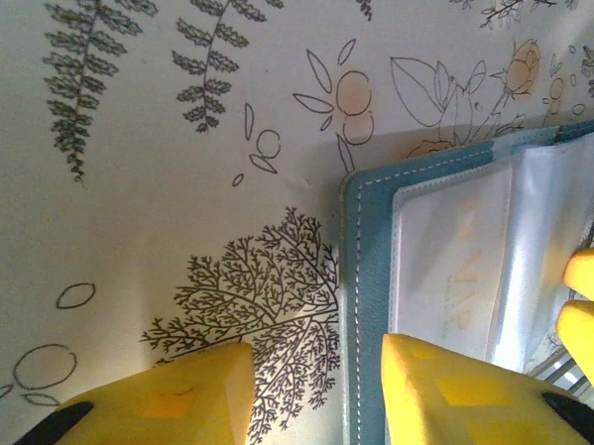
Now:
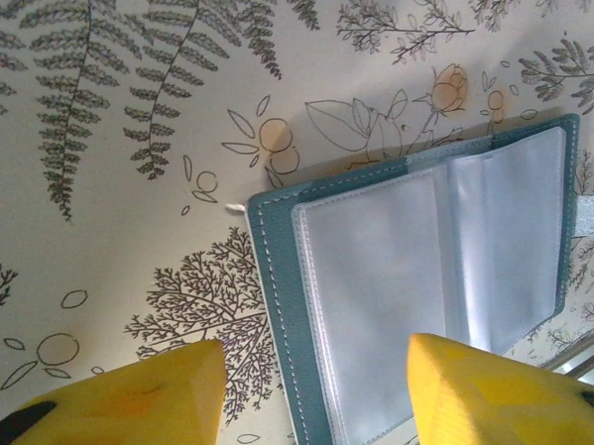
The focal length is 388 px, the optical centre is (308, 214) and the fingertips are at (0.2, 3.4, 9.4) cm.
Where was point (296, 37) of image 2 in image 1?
out of view
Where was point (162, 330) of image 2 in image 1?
[188, 338]
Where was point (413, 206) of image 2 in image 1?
[491, 200]
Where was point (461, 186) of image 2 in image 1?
[530, 181]
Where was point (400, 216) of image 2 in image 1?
[480, 211]
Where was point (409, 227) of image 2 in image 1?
[485, 224]
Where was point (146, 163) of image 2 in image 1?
[196, 107]
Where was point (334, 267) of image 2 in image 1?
[419, 267]
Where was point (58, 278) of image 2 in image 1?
[56, 265]
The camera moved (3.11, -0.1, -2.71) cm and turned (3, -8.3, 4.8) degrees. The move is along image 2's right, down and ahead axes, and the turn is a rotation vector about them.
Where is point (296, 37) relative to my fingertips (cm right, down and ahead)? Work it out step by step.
Match in image 1: out of view, so can't triangulate
Depth by eye: about 11.3 cm
Right of the camera = (x - centre x) * depth / focal length = (296 - 308) * 11.3 / 388 = -0.3 cm
Down from the camera = (y - centre y) * depth / focal length = (37 - 214) * 11.3 / 388 = -5.2 cm
From the fingertips = (right, down, depth) - fingertips = (-0.3, -5.2, 11.3) - (0.2, 3.4, 9.4) = (-0.5, -8.6, 1.9) cm
Is that point where the fingertips would close? no
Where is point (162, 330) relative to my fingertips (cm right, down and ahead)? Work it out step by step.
Match in image 1: (188, 338)
Lens distortion: small
Corrected for the turn = (188, 338) rotated by (-3, 8.3, -4.8) degrees = (257, 364)
Parallax in x = 257 - 162 = 95 px
Pixels from centre = 257 - 308 = -51 px
Depth = (focal length * move right - pixels from centre * move ahead) / parallax = (388 * 3.11 - (-51) * (-2.71)) / 95 = (1206.68 - 138.21) / 95 = 1068.47 / 95 = 11.2 cm
Right of the camera = (x - centre x) * depth / focal length = (162 - 308) * 11.2 / 388 = -4.2 cm
Down from the camera = (y - centre y) * depth / focal length = (330 - 214) * 11.2 / 388 = 3.3 cm
From the fingertips = (right, down, depth) - fingertips = (-4.2, 3.3, 11.2) - (0.2, 3.4, 9.4) = (-4.4, -0.1, 1.8) cm
Is that point where the fingertips would close? no
